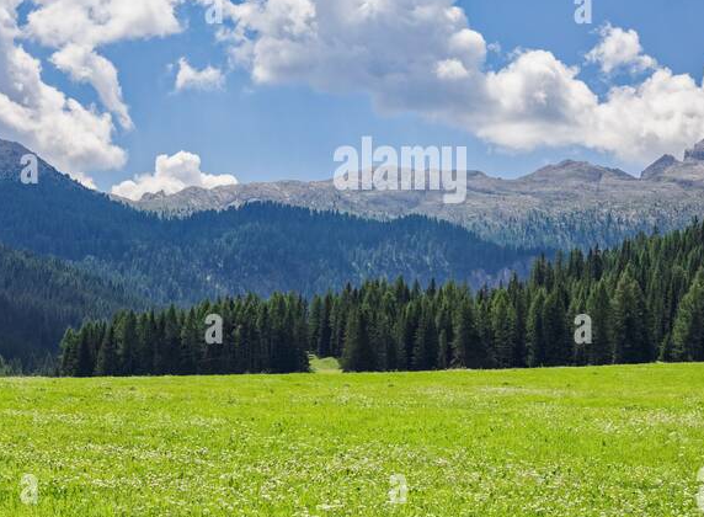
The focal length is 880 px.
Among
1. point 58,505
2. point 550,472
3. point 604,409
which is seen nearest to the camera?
point 58,505

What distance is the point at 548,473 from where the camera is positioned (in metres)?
23.0

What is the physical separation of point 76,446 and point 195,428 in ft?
18.2

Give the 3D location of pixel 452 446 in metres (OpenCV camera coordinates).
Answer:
(3.23, 5.97, 28.11)

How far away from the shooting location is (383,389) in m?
53.5

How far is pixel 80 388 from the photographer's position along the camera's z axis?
50.4m

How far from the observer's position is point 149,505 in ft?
59.2

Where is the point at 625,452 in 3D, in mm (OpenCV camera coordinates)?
(8422, 5945, 26783)

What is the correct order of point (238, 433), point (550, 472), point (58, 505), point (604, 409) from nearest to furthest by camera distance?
point (58, 505) → point (550, 472) → point (238, 433) → point (604, 409)

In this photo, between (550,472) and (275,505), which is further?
(550,472)

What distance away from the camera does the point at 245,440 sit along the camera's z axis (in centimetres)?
2891

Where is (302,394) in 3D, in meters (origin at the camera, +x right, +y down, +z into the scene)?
(-2.74, 7.63, 49.96)

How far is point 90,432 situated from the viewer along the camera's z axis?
30158mm

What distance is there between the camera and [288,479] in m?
21.5

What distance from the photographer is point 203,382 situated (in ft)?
199

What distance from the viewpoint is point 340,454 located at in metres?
25.9

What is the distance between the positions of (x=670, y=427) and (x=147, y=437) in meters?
19.2

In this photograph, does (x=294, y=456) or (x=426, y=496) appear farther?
(x=294, y=456)

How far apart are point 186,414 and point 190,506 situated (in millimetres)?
19282

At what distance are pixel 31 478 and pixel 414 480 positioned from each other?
8765 millimetres

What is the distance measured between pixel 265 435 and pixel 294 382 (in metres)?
30.1

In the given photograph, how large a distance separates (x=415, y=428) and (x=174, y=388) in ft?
80.1
